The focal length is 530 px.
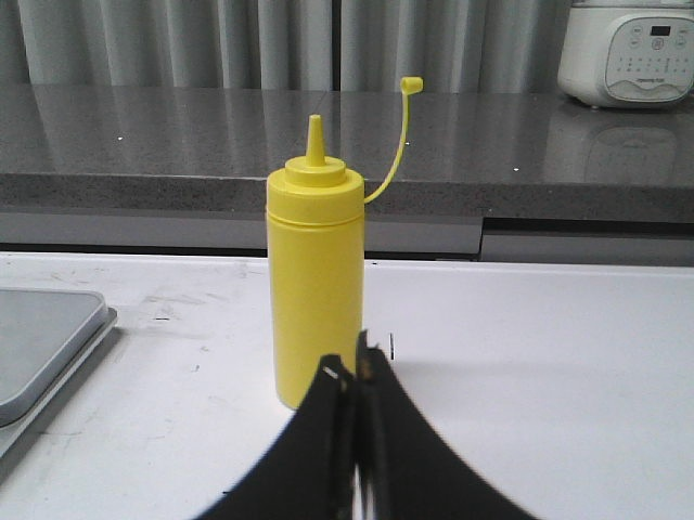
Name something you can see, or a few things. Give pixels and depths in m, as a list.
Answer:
- white kitchen appliance [629, 49]: 0.844 m
- bottle [316, 286]: 0.328 m

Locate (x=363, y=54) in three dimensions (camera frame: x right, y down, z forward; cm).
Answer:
(4.2, -40.2, 111.9)

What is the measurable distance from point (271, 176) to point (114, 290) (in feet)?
0.946

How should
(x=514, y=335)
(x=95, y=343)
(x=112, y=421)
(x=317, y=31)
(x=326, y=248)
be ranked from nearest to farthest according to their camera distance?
(x=326, y=248), (x=112, y=421), (x=95, y=343), (x=514, y=335), (x=317, y=31)

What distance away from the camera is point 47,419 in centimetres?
36.7

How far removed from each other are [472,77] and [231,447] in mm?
987

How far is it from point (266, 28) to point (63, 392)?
0.899 m

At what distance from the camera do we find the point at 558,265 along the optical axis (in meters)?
0.588

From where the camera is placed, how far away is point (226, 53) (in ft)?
3.667

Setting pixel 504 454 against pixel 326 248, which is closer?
pixel 326 248

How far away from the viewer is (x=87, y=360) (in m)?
0.430

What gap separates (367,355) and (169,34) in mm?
1155

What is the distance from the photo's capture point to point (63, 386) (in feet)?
1.311

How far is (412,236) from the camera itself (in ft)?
1.958

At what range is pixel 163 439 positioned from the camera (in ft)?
1.161

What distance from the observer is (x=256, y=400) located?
0.388 m

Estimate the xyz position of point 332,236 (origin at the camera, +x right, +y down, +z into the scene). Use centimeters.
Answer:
(-0.7, -0.6, 31.6)

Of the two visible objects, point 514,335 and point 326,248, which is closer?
point 326,248
